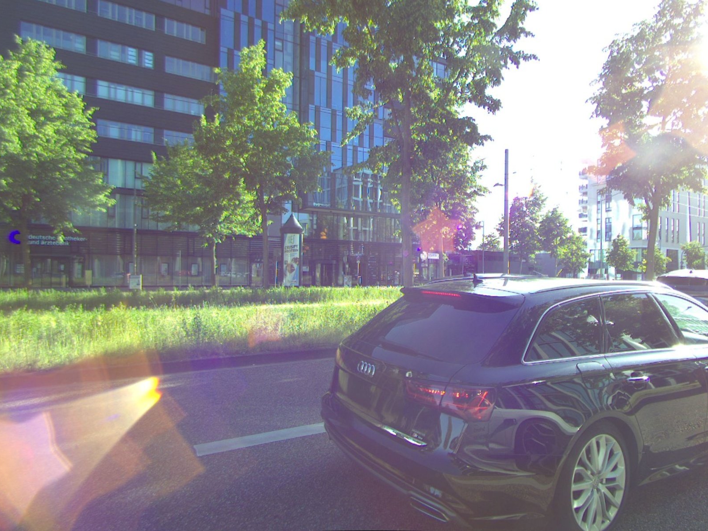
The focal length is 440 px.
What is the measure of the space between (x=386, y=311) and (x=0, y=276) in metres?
43.6

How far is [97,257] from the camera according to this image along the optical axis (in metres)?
38.6

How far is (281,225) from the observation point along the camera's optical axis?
98.2ft

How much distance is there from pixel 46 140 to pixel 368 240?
32.7 meters

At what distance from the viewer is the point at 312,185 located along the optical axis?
2149 cm

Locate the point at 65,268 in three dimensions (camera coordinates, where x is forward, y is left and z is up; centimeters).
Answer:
(4048, 2596, -29)

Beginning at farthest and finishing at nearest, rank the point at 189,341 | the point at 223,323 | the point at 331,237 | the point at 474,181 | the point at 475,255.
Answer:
the point at 331,237 > the point at 475,255 > the point at 474,181 > the point at 223,323 > the point at 189,341

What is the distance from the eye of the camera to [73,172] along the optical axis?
1063 inches

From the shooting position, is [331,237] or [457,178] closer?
[457,178]

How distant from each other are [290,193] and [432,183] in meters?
8.08

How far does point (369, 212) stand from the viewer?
50945 millimetres

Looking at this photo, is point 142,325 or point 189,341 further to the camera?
point 142,325

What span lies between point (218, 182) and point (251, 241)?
2669 centimetres

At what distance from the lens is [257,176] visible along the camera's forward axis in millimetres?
18307

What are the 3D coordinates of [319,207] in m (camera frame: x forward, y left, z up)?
(47.72, 3.75, 6.07)

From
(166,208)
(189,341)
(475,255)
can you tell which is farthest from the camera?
(475,255)

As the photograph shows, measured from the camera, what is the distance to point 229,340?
23.8 feet

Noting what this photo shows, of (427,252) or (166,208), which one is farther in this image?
(427,252)

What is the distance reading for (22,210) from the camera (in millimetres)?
23752

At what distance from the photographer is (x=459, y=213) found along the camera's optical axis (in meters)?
23.2

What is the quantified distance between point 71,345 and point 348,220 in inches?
1974

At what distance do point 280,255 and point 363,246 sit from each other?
21.1m

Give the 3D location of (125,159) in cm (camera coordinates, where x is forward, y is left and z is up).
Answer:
(3982, 2024, 903)
